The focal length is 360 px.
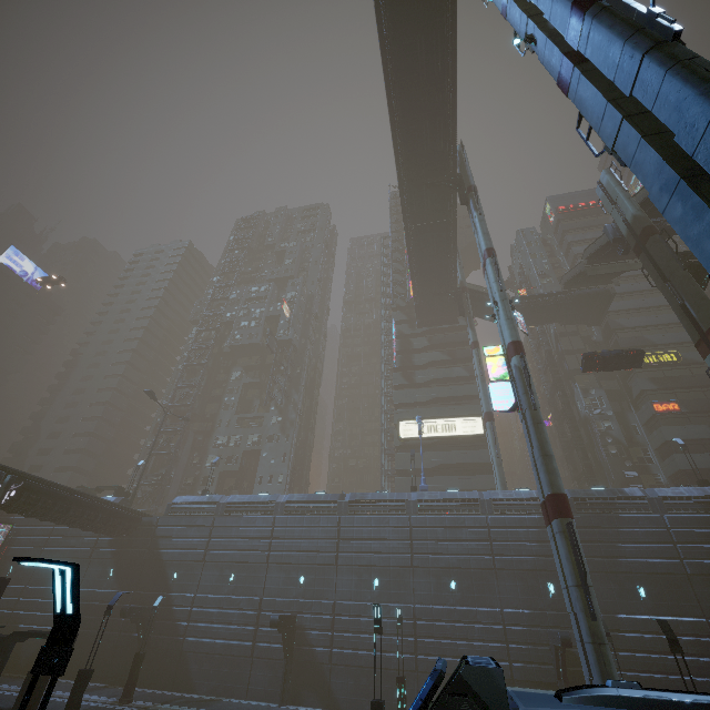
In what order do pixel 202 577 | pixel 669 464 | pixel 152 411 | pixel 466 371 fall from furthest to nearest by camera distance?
pixel 152 411 > pixel 466 371 > pixel 669 464 > pixel 202 577

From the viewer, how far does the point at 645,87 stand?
23.9ft

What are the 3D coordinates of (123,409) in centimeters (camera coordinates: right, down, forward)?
(-4431, 1052, 6800)

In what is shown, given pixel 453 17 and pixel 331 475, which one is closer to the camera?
pixel 453 17

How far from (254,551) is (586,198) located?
7214cm

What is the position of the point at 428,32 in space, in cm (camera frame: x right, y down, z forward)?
(561, -2450, 2698)

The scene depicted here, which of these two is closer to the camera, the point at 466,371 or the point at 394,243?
the point at 466,371

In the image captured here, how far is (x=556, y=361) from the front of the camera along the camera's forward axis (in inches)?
1957

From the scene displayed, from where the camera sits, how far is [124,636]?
28750 mm

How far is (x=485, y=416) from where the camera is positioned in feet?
117

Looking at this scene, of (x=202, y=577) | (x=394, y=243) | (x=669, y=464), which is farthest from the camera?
(x=394, y=243)

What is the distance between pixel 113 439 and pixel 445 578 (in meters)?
64.2

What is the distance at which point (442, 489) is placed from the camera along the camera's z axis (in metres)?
40.8

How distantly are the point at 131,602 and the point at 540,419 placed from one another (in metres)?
35.6

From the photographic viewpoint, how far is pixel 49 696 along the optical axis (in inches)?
152

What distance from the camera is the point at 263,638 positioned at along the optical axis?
26547 millimetres

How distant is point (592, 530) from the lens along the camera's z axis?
25.8 metres

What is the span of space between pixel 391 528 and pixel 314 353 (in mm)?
43432

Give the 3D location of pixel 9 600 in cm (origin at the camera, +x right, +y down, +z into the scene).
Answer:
(-3176, 2258, 3262)

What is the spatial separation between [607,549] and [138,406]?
7876cm

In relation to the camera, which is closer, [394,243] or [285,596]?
[285,596]

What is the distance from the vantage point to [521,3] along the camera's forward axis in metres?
14.3

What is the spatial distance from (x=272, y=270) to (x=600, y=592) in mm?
69782
